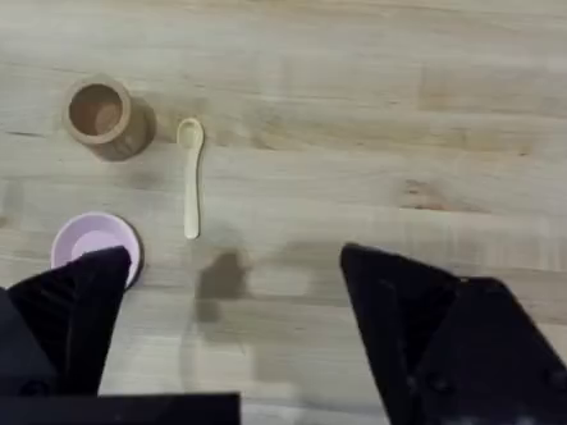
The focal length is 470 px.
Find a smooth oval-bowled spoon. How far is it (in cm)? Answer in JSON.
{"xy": [190, 129], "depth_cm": 43.1}
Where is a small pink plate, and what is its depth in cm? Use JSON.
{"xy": [95, 231], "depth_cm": 42.2}
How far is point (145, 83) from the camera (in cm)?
44.1
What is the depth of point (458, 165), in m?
0.419
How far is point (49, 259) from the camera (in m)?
0.426
